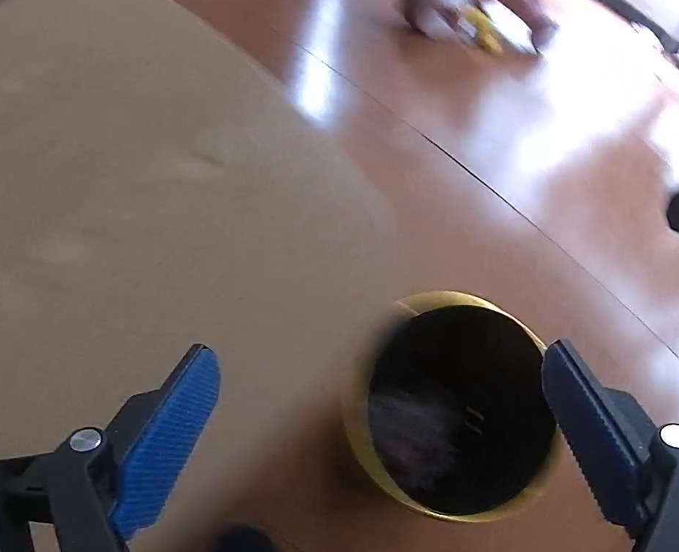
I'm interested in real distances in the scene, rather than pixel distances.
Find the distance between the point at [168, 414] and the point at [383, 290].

180 mm

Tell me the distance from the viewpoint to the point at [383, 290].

254 mm

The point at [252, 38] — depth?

1062 mm

